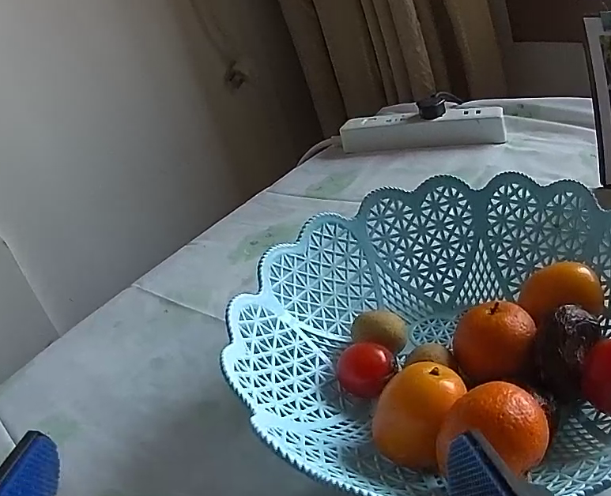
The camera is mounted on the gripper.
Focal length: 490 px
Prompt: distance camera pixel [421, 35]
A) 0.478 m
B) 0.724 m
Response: B

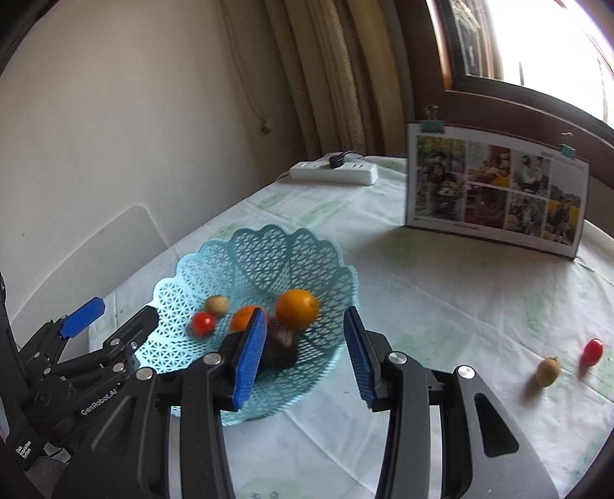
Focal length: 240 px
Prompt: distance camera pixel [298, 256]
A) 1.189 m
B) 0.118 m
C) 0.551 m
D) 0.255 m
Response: D

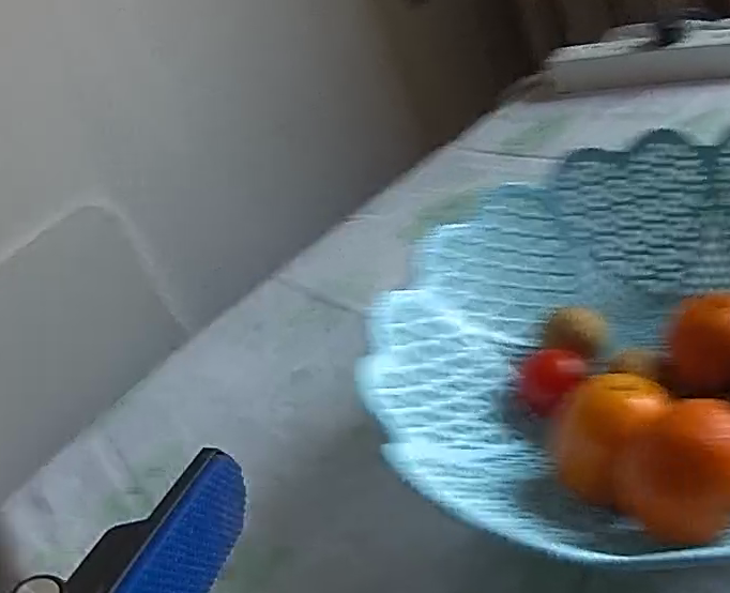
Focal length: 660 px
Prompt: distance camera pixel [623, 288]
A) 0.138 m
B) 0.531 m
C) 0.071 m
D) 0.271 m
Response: D

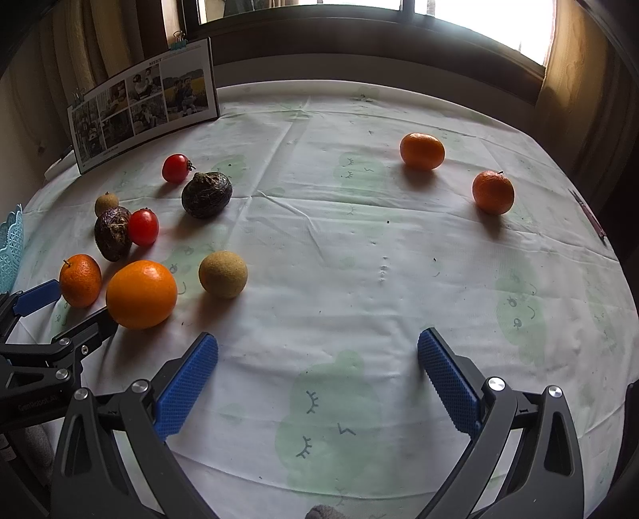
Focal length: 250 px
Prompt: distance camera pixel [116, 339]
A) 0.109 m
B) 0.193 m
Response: A

